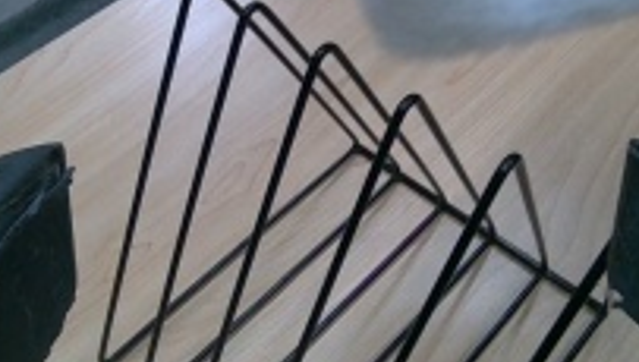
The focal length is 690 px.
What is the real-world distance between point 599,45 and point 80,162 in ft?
1.13

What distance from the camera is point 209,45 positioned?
46.7 cm

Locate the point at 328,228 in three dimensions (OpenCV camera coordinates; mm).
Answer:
(4, 25, 376)

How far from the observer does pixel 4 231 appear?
73 millimetres

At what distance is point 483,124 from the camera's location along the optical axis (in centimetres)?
42.2

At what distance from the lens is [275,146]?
16.24 inches

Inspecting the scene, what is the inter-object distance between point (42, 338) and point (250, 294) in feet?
0.89

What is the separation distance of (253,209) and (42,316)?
0.983ft

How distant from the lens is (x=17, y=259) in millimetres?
76

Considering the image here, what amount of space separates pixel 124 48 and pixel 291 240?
0.653 ft

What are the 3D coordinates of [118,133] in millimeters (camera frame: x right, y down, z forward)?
(-127, -30, 420)

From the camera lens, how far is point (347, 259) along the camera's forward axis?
0.36m

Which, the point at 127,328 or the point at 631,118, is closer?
the point at 127,328

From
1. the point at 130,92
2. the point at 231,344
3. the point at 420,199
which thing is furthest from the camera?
the point at 130,92

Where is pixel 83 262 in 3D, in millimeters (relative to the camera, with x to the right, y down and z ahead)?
(-128, 44, 363)

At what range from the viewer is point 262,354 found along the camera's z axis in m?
0.33

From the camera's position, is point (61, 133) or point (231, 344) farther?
point (61, 133)

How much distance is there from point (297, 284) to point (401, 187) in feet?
0.28

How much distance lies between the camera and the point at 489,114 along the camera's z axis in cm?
42.7

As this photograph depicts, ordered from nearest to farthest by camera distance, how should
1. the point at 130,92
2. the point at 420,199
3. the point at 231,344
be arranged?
the point at 231,344
the point at 420,199
the point at 130,92

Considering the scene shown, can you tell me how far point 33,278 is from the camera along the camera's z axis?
80 millimetres

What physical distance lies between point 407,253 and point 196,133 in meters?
0.15

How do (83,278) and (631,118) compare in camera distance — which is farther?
(631,118)
